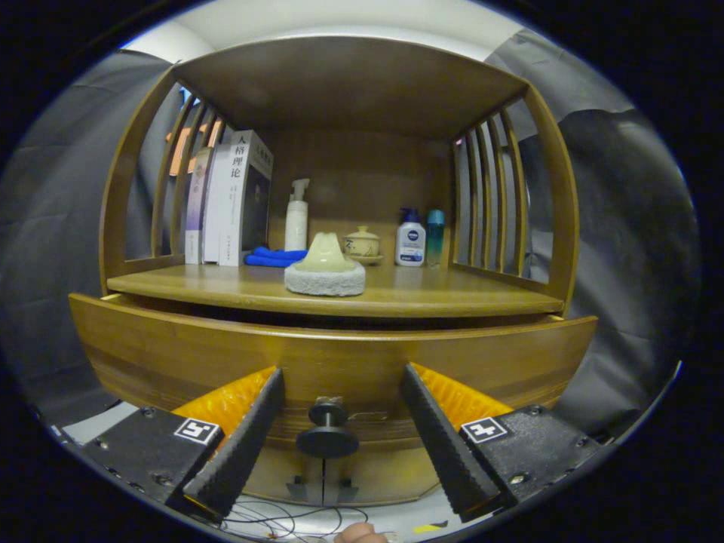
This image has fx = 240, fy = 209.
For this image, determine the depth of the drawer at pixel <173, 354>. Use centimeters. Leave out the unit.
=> 12
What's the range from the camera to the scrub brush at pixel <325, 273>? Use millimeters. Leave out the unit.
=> 196
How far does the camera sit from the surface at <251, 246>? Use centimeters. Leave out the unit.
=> 41
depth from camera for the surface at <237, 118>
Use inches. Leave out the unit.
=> 15
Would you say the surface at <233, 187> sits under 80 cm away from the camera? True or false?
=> True
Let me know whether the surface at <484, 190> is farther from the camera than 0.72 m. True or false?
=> False
